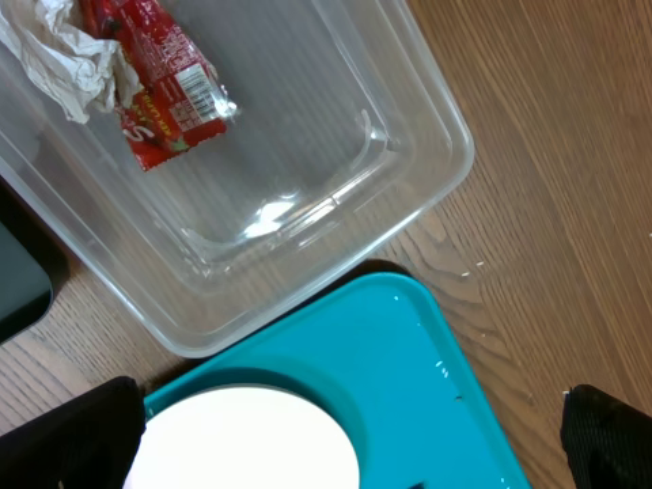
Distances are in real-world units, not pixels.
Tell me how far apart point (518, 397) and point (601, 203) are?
18.6 centimetres

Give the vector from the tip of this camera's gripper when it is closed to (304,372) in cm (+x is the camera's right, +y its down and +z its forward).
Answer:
(-2.1, 6.7, 25.4)

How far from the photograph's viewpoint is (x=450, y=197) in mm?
334

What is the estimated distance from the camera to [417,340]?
0.357 metres

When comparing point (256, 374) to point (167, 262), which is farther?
point (256, 374)

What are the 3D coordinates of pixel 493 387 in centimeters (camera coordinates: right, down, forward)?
(14.9, 12.8, 38.2)

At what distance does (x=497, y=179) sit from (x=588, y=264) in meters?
0.119

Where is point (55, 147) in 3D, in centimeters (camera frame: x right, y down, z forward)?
(-16.8, -6.1, 28.5)

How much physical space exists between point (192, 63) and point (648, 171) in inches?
14.30

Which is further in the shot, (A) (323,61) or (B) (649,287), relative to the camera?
(B) (649,287)

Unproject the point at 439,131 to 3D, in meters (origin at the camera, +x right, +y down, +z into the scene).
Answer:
(0.083, -0.082, 0.316)

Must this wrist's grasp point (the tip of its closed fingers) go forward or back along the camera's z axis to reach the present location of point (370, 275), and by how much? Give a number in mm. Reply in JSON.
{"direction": "forward", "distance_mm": 233}

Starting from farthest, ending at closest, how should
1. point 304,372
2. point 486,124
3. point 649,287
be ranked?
point 649,287, point 304,372, point 486,124

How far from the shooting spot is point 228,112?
27.8 cm

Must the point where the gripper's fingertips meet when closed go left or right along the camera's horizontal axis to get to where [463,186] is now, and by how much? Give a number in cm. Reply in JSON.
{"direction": "right", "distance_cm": 10.1}

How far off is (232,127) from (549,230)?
0.854 ft

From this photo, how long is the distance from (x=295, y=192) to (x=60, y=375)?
213 millimetres

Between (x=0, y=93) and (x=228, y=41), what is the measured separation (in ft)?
0.452

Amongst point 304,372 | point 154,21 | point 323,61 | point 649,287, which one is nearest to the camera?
point 154,21

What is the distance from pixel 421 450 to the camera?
0.384 metres

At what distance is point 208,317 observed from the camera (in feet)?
1.070

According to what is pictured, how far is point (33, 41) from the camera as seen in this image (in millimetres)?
249

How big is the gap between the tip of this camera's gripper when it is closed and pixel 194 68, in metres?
0.232

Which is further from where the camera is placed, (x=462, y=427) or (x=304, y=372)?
(x=462, y=427)

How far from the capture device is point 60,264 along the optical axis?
12.04 inches

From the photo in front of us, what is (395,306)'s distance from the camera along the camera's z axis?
1.137ft

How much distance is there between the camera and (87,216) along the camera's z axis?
0.298 meters
